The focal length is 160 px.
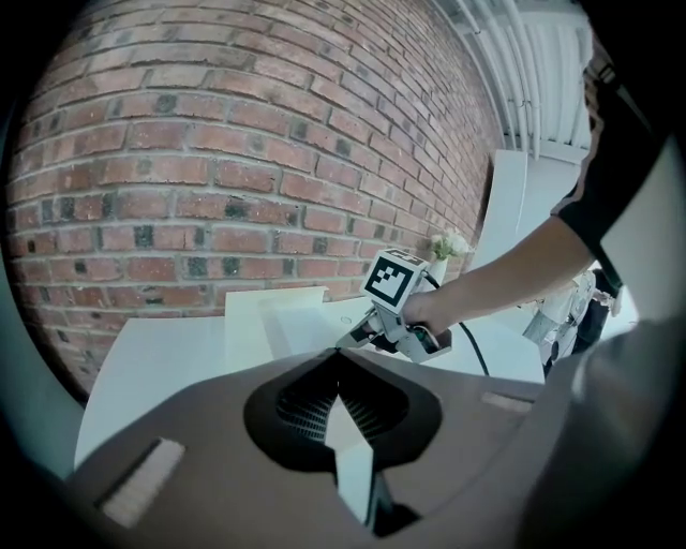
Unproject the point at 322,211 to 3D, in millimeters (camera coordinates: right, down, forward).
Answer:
(-42, -139, 358)

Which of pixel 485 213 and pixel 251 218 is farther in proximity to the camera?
pixel 485 213

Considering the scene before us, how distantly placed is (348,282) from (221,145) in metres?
0.45

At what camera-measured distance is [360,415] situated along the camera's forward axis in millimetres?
80

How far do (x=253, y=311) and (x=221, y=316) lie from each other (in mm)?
107

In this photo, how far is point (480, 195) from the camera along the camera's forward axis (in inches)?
38.53

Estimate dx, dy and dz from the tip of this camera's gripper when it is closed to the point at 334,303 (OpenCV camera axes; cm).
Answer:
(-2.4, 4.2, 36.4)

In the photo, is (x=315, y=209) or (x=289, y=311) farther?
(x=289, y=311)

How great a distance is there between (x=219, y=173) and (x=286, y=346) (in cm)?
34.1

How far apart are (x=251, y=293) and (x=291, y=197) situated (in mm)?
222

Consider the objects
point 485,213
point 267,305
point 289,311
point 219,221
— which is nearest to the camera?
point 219,221

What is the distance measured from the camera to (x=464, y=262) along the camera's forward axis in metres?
1.17

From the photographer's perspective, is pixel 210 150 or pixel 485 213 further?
pixel 485 213

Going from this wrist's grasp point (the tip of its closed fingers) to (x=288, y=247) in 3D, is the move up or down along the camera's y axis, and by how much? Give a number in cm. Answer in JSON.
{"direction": "up", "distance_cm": 10.9}

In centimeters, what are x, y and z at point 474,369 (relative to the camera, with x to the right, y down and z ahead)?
(33.1, 24.1, 29.5)

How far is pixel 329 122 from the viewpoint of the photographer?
27.8 centimetres

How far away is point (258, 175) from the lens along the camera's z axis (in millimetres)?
257

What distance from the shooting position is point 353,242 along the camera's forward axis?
0.44 m

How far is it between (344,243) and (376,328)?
0.26 m

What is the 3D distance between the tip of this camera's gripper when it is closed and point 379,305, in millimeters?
108

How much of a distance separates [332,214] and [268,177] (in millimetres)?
166

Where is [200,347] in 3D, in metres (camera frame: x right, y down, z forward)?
(-0.249, 0.136, 0.219)

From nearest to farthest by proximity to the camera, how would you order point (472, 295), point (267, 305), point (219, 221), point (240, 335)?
point (472, 295), point (240, 335), point (219, 221), point (267, 305)

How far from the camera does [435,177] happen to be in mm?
552

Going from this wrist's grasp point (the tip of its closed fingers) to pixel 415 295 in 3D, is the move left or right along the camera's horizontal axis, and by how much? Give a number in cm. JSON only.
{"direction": "right", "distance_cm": 10.3}

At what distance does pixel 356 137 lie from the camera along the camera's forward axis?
32.5 centimetres

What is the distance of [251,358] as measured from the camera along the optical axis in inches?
7.39
